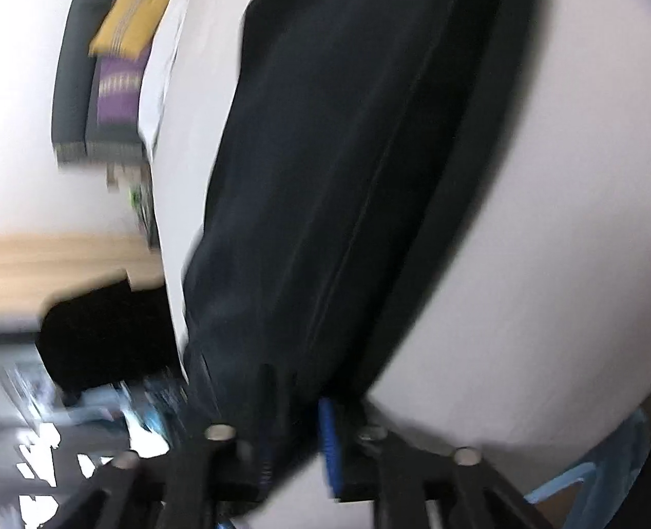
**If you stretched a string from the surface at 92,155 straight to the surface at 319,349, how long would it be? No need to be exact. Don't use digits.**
One hundred ninety-eight centimetres.

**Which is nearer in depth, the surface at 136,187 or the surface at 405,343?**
The surface at 405,343.

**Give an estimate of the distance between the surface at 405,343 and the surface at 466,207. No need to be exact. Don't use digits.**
Six centimetres.

